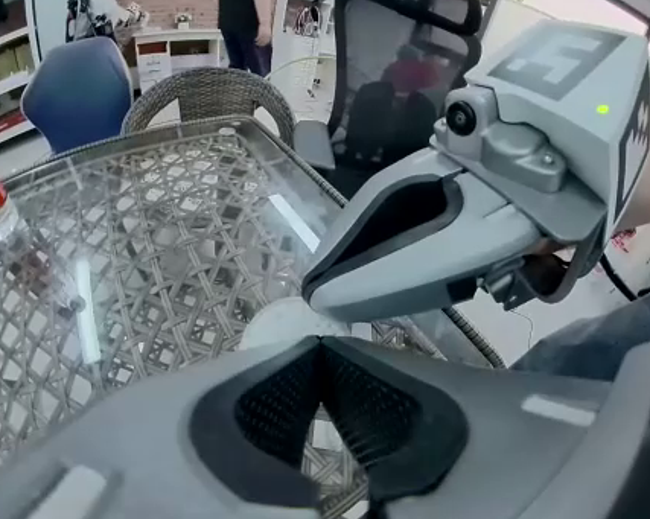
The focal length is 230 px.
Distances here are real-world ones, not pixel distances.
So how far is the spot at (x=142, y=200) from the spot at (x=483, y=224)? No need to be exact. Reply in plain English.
The estimated distance from the spot at (x=483, y=224) to the spot at (x=142, y=200) is 35 cm.
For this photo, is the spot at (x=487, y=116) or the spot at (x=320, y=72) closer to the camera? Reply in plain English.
Of the spot at (x=487, y=116) and the spot at (x=320, y=72), nearest the camera position is the spot at (x=487, y=116).
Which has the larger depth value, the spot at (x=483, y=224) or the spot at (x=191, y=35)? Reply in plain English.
Out of the spot at (x=483, y=224) and the spot at (x=191, y=35), the one further from the camera is the spot at (x=191, y=35).
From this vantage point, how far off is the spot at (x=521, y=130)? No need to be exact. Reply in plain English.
From where the picture was taken, the spot at (x=521, y=130) is about 8 cm away.
